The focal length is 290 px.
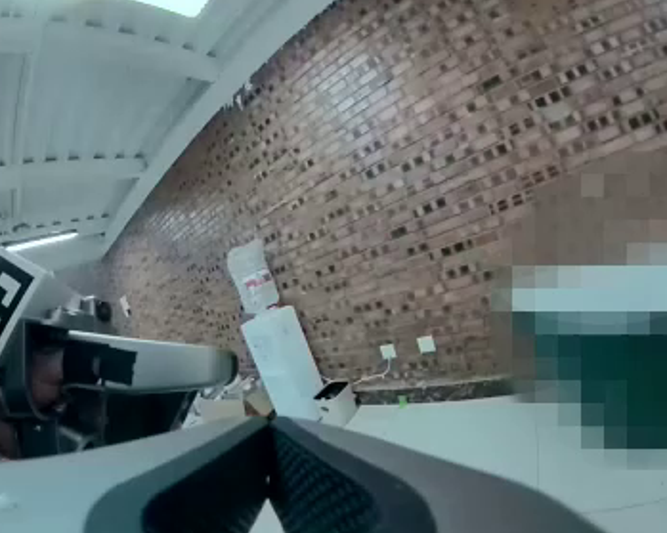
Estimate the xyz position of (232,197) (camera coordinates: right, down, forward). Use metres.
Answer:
(-0.772, -0.543, 2.117)

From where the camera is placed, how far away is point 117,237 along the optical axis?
327.6cm

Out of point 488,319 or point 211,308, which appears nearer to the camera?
point 488,319

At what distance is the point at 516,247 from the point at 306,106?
141.4cm

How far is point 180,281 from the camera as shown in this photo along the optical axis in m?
2.697

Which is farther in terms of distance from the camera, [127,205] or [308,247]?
[127,205]

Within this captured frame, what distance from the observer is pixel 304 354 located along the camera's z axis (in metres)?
1.954

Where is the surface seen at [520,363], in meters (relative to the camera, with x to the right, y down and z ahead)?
(1.016, 0.503, 1.428)

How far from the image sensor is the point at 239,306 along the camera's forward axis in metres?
2.333

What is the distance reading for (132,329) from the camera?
11.839ft

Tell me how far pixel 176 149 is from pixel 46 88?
1216mm

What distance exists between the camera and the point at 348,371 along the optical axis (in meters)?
1.954

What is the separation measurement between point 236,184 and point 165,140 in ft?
3.545

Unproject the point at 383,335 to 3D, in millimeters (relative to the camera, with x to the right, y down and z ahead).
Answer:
(313, 421, 1782)

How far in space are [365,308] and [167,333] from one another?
8.536 ft

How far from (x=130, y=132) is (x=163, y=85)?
0.675 meters

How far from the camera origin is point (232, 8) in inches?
60.85

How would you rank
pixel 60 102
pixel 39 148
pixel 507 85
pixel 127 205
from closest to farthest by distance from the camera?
pixel 507 85
pixel 60 102
pixel 39 148
pixel 127 205

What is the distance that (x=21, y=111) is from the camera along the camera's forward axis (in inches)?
46.43

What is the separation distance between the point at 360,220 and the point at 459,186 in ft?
1.870

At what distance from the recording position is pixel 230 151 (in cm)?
202.5

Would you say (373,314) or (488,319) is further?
(373,314)

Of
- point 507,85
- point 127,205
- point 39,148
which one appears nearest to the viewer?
point 507,85
